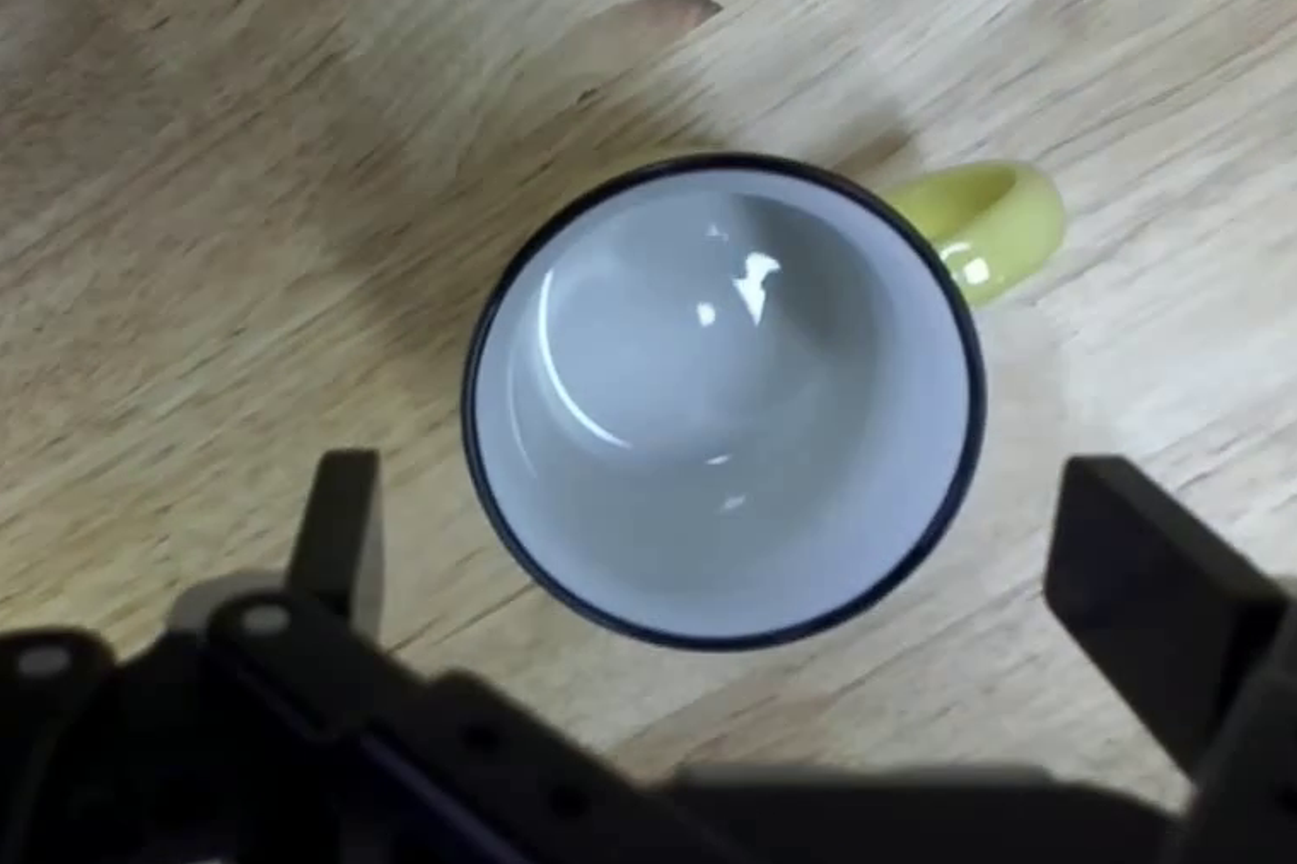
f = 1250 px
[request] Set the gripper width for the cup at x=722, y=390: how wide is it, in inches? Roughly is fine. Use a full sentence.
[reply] Edge to edge, the cup at x=722, y=390 spans 4in.
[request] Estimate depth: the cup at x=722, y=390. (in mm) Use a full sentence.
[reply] In camera coordinates, the cup at x=722, y=390 has a depth of 306mm.
